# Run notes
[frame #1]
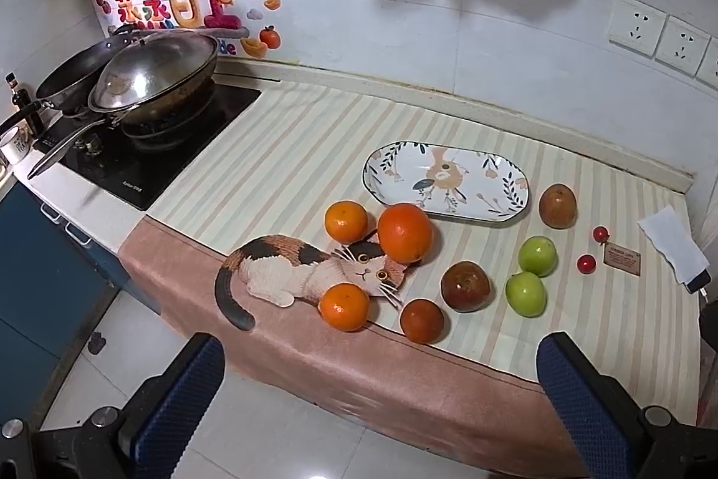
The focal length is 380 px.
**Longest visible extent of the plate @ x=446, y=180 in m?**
0.28

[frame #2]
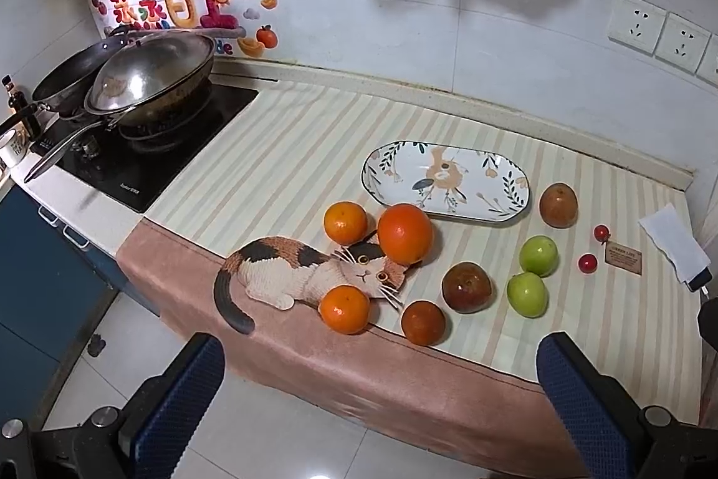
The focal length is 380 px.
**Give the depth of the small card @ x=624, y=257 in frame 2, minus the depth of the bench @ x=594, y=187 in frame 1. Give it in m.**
-0.10

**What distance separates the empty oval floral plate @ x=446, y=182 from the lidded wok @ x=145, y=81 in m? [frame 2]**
0.61

